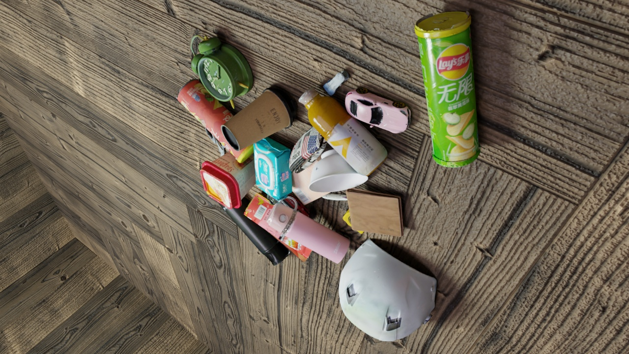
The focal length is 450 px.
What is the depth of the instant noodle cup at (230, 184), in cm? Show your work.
Edge pixels: (227, 152), (227, 208)
True size across the line of sight: about 13.7 cm
Size in the image = 208 - 152 = 56 px
Distance from the camera = focal length * true size / size in the image = 450 * 13.7 / 56 = 110.1 cm
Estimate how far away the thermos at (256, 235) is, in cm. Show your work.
Edge pixels: (238, 207), (282, 261)
True size across the line of sight: about 19.7 cm
Size in the image = sqrt((282 - 238)^2 + (261 - 207)^2) = 70 px
Distance from the camera = focal length * true size / size in the image = 450 * 19.7 / 70 = 126.6 cm
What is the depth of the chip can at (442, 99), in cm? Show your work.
Edge pixels: (441, 12), (452, 167)
True size across the line of sight: about 22.1 cm
Size in the image = sqrt((452 - 441)^2 + (167 - 12)^2) = 155 px
Distance from the camera = focal length * true size / size in the image = 450 * 22.1 / 155 = 64.2 cm
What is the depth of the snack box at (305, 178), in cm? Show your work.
Edge pixels: (320, 157), (303, 204)
True size across the line of sight: about 11.1 cm
Size in the image = sqrt((320 - 303)^2 + (204 - 157)^2) = 50 px
Distance from the camera = focal length * true size / size in the image = 450 * 11.1 / 50 = 99.9 cm
